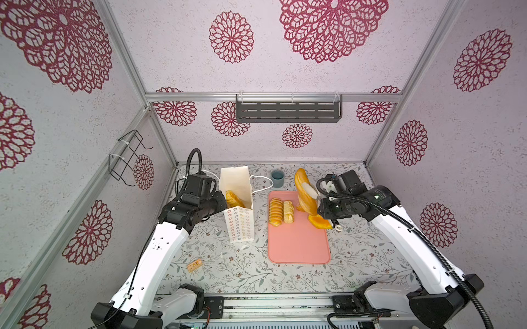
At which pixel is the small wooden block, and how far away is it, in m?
(198, 263), 0.846 m
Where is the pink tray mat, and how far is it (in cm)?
(298, 241), 89.7 cm
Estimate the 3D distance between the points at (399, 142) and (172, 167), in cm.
127.1
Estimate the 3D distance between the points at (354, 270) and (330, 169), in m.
0.573
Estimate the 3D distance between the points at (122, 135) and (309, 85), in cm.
82.2
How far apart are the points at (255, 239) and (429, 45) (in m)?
1.049
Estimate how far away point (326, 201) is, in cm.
64.8
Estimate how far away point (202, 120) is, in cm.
105.5
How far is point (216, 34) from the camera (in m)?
0.775
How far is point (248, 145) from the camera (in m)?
1.189
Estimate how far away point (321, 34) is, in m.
0.775
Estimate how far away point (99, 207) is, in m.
0.708
